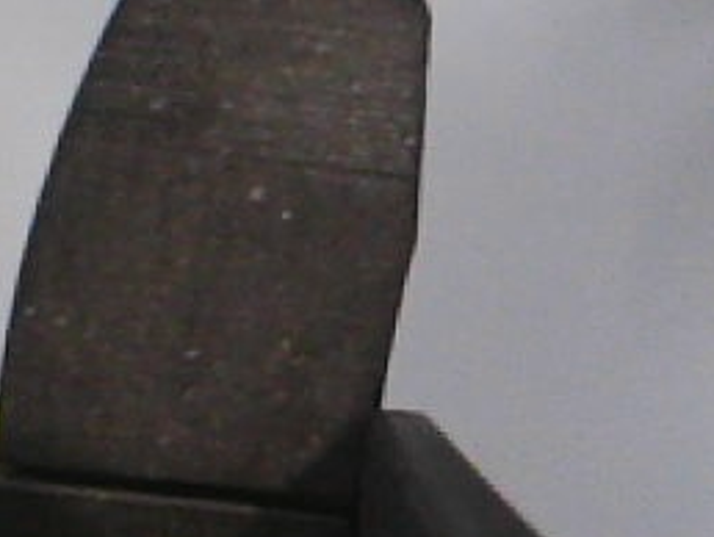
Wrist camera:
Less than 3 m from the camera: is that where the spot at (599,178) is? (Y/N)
Y
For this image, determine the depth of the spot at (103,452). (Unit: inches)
5.0 in
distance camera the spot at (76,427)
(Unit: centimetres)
12.7 cm
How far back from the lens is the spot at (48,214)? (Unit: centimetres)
12.6 cm
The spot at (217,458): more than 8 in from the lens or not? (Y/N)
N
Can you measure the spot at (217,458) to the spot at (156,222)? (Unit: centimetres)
2.3 cm
